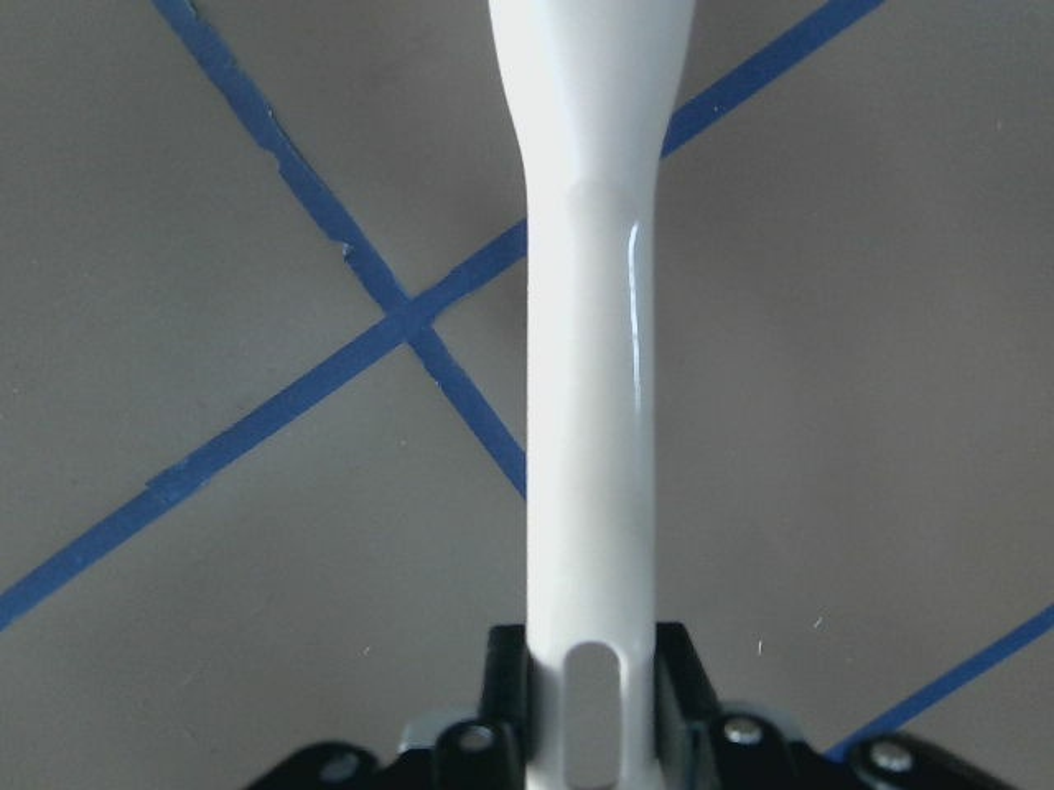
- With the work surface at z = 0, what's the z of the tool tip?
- 11.2 cm
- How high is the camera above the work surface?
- 24.9 cm
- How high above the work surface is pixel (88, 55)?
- 0.0 cm
